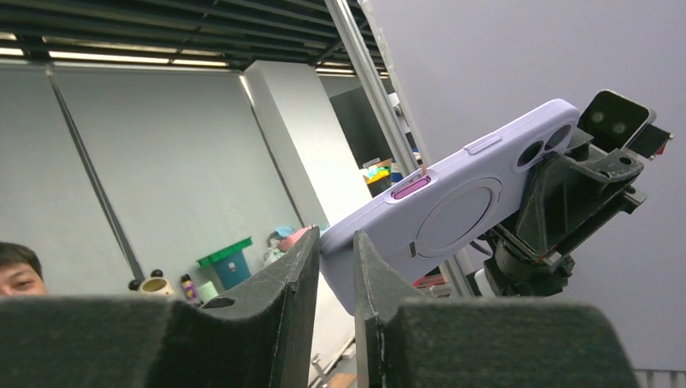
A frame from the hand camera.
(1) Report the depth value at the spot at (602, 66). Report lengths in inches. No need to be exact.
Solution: 21
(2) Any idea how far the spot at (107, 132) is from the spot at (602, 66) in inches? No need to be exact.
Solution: 115
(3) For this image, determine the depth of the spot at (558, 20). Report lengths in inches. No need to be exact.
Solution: 22
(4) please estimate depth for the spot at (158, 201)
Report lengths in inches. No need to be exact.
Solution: 103
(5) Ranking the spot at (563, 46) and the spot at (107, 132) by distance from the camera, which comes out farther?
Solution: spot at (107, 132)
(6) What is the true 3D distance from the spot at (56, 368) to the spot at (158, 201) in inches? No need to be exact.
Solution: 116
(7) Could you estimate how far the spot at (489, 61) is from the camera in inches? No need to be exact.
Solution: 25
